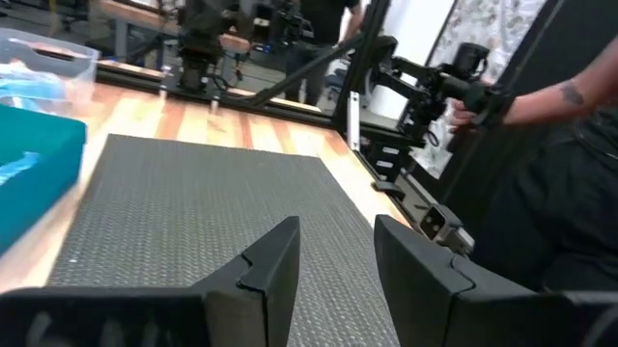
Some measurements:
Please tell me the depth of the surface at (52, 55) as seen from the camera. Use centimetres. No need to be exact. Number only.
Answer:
54
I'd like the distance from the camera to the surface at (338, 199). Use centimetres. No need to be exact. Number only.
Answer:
50
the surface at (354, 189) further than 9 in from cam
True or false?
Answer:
true
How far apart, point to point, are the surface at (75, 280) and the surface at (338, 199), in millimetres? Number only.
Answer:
347
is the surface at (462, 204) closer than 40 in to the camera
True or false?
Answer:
false
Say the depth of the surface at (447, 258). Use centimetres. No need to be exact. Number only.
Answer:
7
